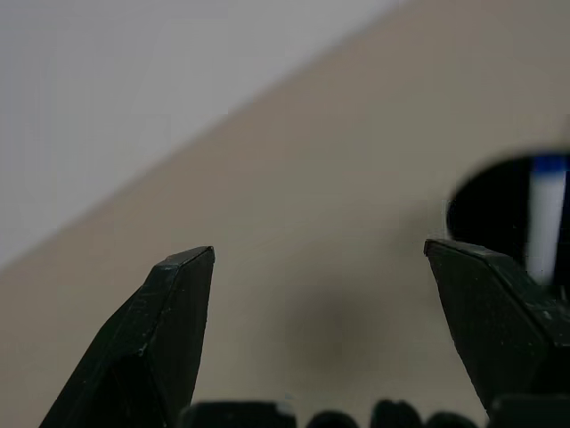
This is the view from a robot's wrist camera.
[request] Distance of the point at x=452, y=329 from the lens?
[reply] 92 millimetres
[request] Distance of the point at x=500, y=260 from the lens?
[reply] 77 millimetres
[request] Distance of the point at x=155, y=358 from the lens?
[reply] 61 millimetres
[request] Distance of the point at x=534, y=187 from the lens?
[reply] 174 millimetres
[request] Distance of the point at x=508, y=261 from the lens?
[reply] 76 millimetres
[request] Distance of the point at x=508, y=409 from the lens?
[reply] 48 millimetres
